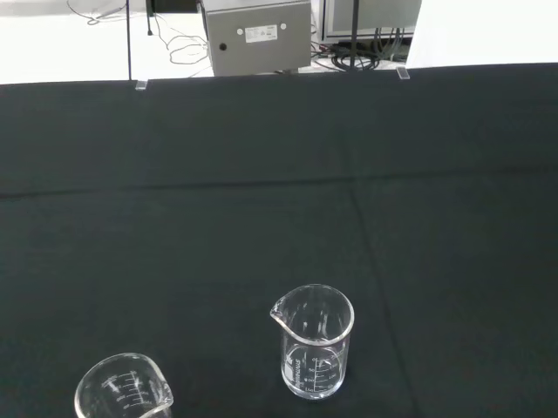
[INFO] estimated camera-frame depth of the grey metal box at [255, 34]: 207.1 centimeters
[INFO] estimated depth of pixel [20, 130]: 88.9 centimeters
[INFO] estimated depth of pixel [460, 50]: 160.5 centimeters
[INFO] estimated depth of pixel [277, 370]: 54.6 centimeters
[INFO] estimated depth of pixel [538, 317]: 59.8 centimeters
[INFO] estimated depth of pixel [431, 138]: 87.1 centimeters
